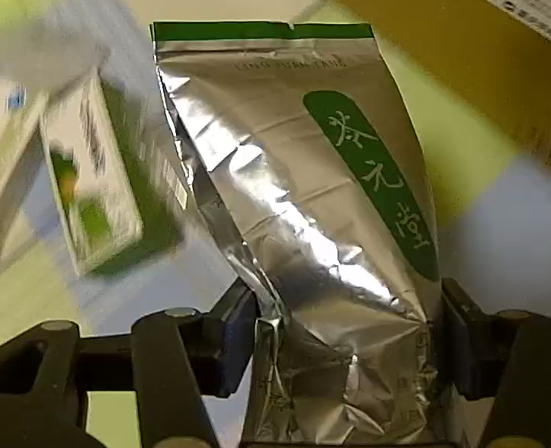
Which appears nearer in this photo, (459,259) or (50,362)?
(50,362)

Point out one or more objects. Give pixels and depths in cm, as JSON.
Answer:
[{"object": "silver foil tea bag", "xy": [300, 193], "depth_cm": 12.3}]

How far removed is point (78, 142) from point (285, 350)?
231 mm

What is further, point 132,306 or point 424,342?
point 132,306

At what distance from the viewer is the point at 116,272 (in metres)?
0.312

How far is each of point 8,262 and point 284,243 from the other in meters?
0.273

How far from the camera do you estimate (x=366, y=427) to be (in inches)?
4.51

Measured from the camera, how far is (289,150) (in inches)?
4.91

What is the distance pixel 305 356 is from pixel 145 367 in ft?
0.153

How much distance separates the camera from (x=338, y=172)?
125 millimetres

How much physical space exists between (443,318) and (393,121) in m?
0.051

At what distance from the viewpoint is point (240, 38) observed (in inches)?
5.13

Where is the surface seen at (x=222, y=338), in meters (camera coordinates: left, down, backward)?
(0.011, 0.022, -0.108)

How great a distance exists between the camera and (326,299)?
121mm

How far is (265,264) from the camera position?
125 mm

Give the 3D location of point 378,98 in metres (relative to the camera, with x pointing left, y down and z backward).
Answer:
(-0.026, -0.032, -0.137)

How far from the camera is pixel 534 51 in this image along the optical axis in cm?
22.9

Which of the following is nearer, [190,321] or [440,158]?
[190,321]
